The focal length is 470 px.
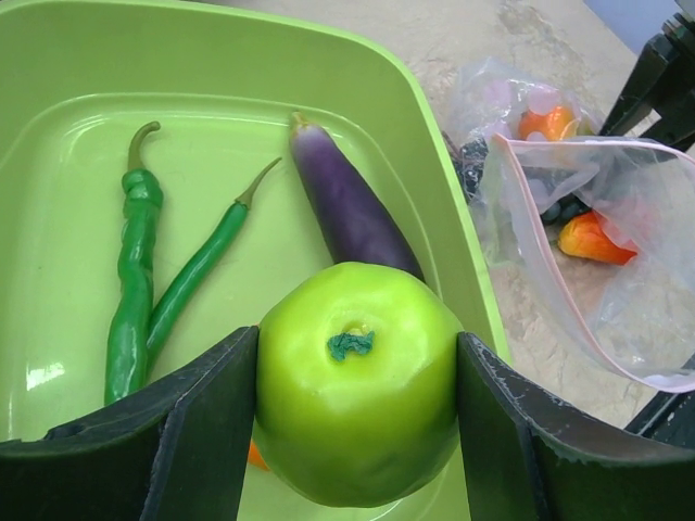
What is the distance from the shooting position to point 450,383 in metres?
0.130

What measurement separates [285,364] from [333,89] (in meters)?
0.295

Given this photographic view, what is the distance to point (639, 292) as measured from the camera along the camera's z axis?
0.406m

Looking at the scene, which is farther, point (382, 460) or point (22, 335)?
point (22, 335)

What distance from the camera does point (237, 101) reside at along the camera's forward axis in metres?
0.382

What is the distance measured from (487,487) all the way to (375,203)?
0.238 metres

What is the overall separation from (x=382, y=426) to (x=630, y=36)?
2.515 feet

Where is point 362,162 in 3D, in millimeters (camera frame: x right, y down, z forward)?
(13, -81, 389)

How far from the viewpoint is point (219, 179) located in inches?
13.87

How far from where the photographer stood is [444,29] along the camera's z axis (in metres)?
0.518

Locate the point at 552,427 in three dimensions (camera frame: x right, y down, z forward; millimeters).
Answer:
(33, 27, 73)

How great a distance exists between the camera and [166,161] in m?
0.349

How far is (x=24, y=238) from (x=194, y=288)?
0.104 meters

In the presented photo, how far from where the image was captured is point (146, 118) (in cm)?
36.2

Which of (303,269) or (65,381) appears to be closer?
(65,381)

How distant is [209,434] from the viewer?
102 mm

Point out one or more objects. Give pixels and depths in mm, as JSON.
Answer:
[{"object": "green apple", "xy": [356, 385], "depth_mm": 123}]

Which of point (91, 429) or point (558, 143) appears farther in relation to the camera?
point (558, 143)
